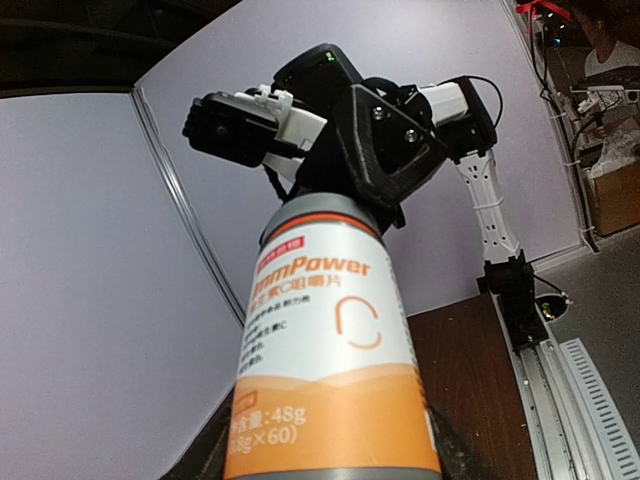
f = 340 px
- Please report how much more distance separates the camera from the point at column 213, row 257 than from the point at column 75, row 197. (Unit: centimetres) Answer in JSON.
- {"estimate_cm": 36.3}
- What distance separates the point at column 444, row 437 from the camera in centimetres? Answer in JSON.
- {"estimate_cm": 6.9}
- Report the depth value at the point at column 278, row 363. (Unit: centimetres) Answer in JSON.
- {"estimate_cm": 7.0}
- Please report the distance between the lens and the point at column 256, row 408. (Unit: centimetres) Answer in JSON.
- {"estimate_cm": 6.4}
- Does the point at column 104, row 281 appear deeper in the image than the point at column 591, row 347? Answer in JSON.
- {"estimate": true}
